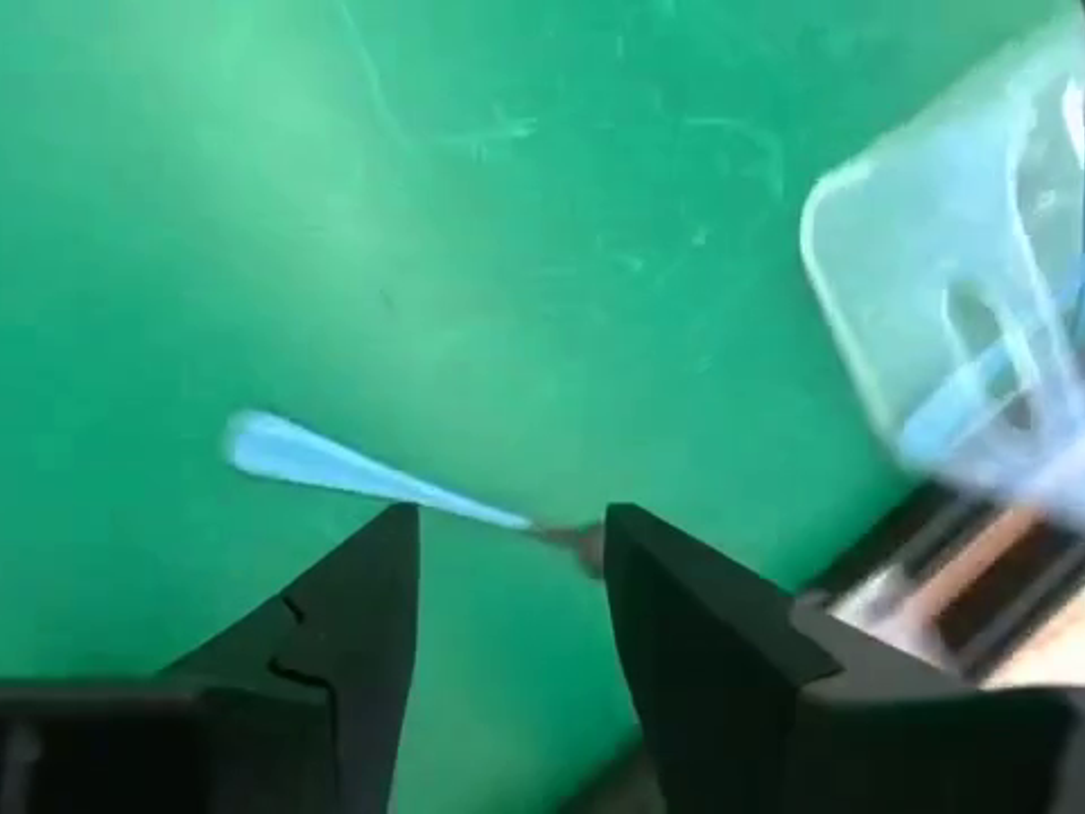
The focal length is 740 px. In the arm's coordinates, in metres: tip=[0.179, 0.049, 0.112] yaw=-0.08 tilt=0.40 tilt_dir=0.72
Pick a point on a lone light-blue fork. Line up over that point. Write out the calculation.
Lone light-blue fork: pixel (326, 462)
Going straight down, the gripper lands at: (366, 440)
Gap right in the image ≈ -0.012 m
Gap up in the image ≈ -0.006 m
Image right, in the arm's axes = (cos(yaw), sin(yaw)) = (cos(-0.08), sin(-0.08)) = (0.997, -0.080)
Image up, in the arm's axes = (-sin(yaw), cos(yaw)) = (0.080, 0.997)
Move = gap right * image right + gap up * image up = -0.012 * (0.997, -0.080) + (-0.006) * (0.080, 0.997) = (-0.012, -0.005) m
Target = tip + move = (0.179, 0.049) + (-0.012, -0.005) = (0.167, 0.044) m
Distance to move = sqrt((-0.012)^2 + (-0.005)^2) = 0.013 m
Lined up to begin with (within 0.02 m)? 0.013 < 0.02, so yes
